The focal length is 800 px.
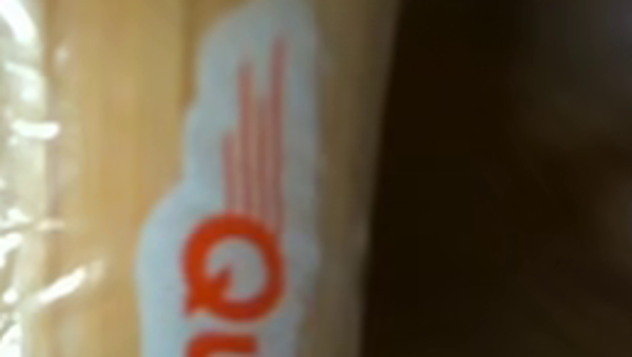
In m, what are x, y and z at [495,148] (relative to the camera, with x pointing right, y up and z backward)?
(0.024, 0.004, -0.119)

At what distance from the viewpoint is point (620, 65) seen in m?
0.110

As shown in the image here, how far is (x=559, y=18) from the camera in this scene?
0.361 ft

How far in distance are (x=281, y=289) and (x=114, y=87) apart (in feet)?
0.057

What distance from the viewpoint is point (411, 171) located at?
0.407 ft

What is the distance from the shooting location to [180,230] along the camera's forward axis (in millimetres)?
51

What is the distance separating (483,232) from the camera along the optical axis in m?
0.124

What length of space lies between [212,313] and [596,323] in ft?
0.279

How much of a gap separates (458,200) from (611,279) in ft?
0.074

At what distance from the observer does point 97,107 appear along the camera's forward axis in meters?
0.048

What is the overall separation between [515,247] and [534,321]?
0.012 meters

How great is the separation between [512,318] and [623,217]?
0.072 ft

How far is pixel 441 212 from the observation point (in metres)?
0.125

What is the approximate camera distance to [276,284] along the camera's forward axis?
5.4 cm

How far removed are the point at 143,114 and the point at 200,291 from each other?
12 millimetres

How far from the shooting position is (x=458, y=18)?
0.373 ft

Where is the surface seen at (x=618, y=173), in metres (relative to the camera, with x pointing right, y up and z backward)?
(0.039, 0.000, -0.115)

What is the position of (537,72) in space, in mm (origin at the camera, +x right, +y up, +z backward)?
(28, 14, -113)
